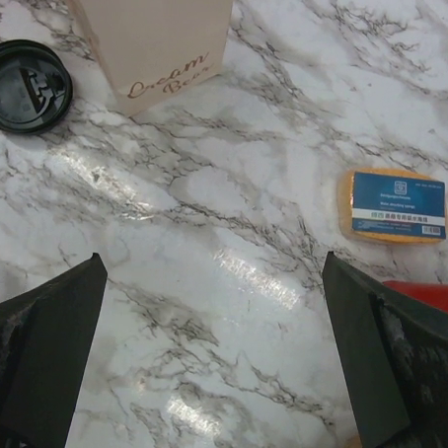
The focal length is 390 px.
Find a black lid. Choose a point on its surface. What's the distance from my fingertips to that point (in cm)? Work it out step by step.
Where the fingertips would meet: at (212, 266), depth ≈ 14.9 cm
Black lid: at (21, 84), depth ≈ 38.1 cm
Ahead = object depth - fingertip depth = 38.1 - 14.9 = 23.2 cm
Right of the fingertips ≈ -20.0 cm
Down from the fingertips ≈ -14.9 cm
Total distance = sqrt(ahead^2 + right^2 + down^2) = sqrt(23.2^2 + (-20.0)^2 + (-14.9)^2) = 34.1 cm
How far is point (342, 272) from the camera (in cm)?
12.4
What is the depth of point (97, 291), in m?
0.141
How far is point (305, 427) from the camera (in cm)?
38.6
